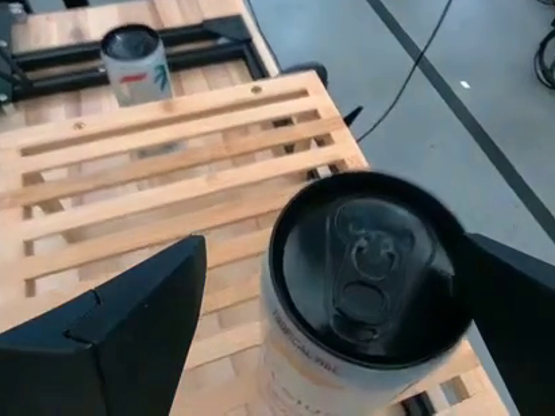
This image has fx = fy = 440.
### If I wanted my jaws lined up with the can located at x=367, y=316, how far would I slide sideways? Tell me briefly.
Something like 0.7 cm right.

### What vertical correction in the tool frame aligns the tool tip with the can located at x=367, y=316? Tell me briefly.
Jog 1.1 cm down.

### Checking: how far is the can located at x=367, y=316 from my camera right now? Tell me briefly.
10.2 cm or so.

